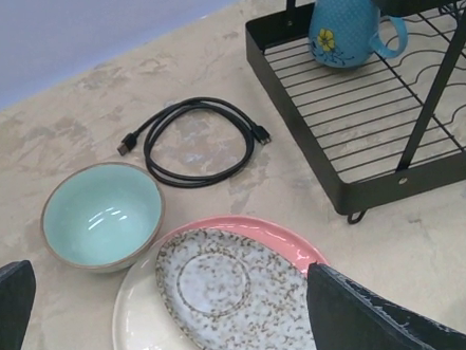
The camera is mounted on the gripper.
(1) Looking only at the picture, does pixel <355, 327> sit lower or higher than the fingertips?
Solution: Lower.
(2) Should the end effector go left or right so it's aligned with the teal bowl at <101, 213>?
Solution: Left.
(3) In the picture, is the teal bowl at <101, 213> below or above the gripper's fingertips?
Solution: Above.
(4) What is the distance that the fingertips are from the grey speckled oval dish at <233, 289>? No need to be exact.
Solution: 28 centimeters.
